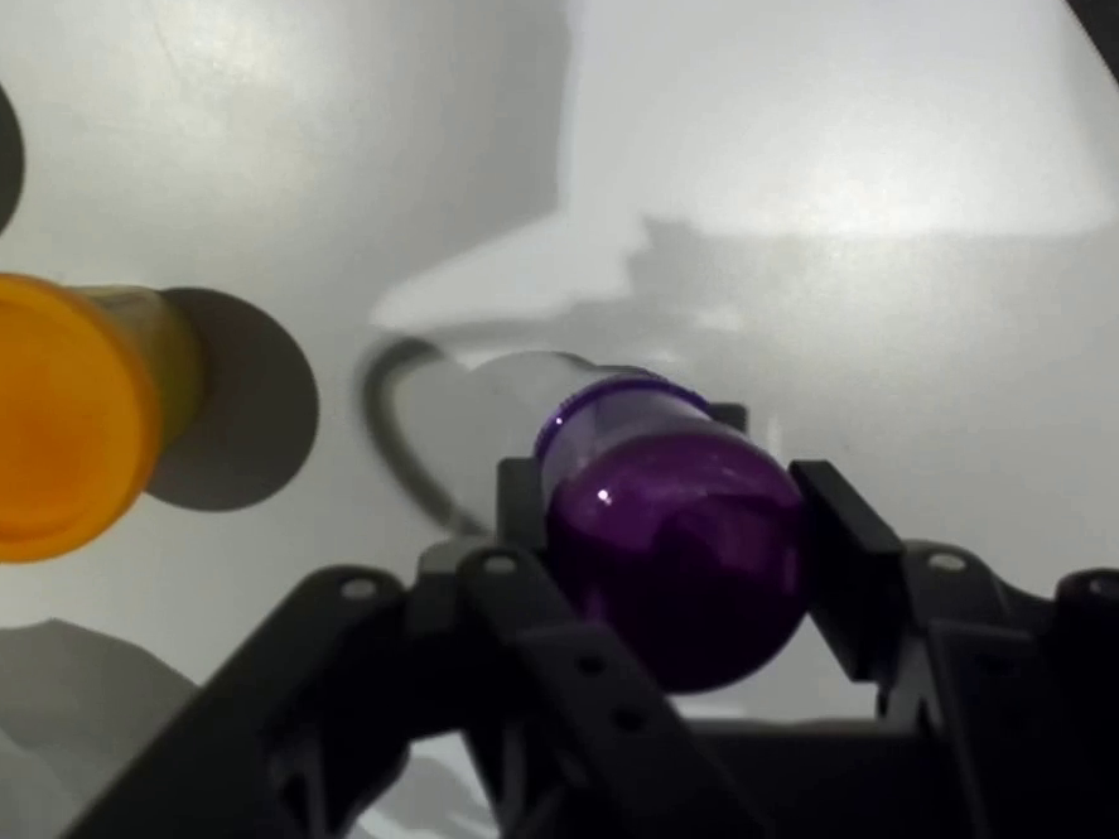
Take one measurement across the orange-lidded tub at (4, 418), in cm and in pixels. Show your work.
Physical size ≈ 5.1 cm
Edges: (5, 562), (37, 279)
Size in pixels = √((37 − 5)² + (562 − 279)²) = 285 px
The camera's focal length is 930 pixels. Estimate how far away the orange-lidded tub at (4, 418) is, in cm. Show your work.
Distance = focal length × physical size ÷ size in pixels = 930 × 5.1 ÷ 285 = 16.6 cm
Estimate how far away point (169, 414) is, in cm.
18.2
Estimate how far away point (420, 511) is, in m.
0.219
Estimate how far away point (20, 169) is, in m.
0.202
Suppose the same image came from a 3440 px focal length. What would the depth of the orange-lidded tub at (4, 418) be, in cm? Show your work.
Distance = focal length × physical size ÷ size in pixels = 3440 × 5.1 ÷ 285 = 61.6 cm
